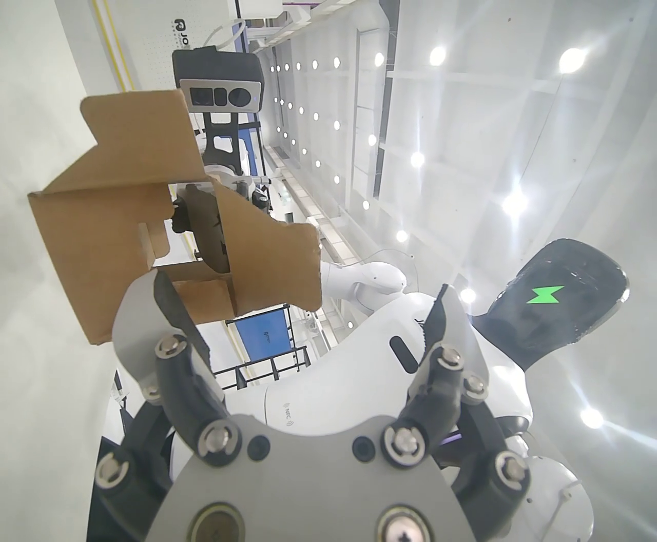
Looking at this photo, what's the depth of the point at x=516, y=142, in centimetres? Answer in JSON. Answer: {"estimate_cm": 318.7}
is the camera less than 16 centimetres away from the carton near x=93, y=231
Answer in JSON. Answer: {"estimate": true}
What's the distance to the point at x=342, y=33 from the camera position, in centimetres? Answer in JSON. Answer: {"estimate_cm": 471.3}
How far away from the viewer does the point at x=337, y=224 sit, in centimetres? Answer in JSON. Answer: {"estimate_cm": 685.0}
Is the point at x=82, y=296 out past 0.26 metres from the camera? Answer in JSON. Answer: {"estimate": false}
